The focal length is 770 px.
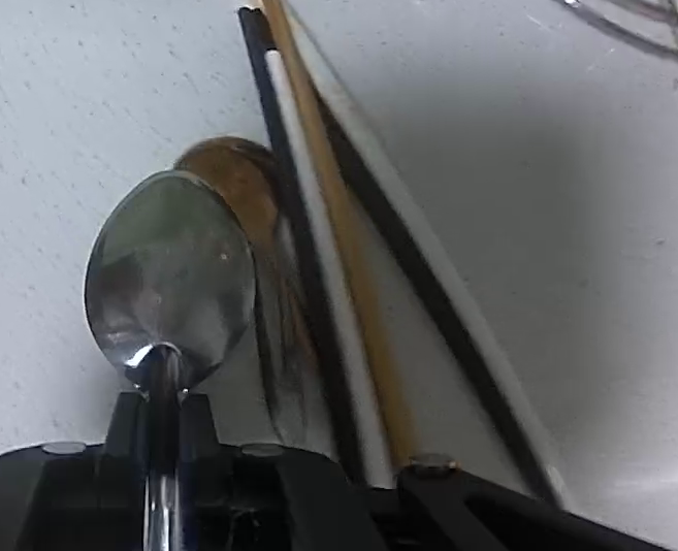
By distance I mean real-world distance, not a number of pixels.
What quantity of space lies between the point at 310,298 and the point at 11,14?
4.83 inches

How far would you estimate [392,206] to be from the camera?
207 mm

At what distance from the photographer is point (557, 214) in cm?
22.1

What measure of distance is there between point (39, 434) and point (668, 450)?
0.559 ft

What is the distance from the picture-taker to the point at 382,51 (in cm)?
22.6

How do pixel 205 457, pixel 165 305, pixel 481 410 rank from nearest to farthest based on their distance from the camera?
pixel 205 457, pixel 165 305, pixel 481 410

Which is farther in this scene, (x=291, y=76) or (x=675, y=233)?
(x=675, y=233)

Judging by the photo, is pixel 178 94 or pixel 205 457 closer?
pixel 205 457

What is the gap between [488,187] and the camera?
21.9 cm

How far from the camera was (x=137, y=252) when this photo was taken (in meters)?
0.164

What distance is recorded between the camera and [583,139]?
0.231 metres

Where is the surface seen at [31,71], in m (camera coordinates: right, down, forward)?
(-0.086, -0.058, 0.203)

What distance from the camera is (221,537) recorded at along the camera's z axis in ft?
0.347

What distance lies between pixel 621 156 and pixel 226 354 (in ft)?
0.466

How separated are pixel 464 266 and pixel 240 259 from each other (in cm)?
6.8

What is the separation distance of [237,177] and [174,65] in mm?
41

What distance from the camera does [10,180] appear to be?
193mm

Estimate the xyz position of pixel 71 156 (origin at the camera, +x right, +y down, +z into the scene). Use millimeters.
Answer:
(-71, -32, 198)

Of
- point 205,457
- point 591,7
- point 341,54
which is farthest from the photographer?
point 591,7

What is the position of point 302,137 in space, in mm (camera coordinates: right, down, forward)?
(-9, -36, 200)

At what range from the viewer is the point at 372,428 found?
182 mm
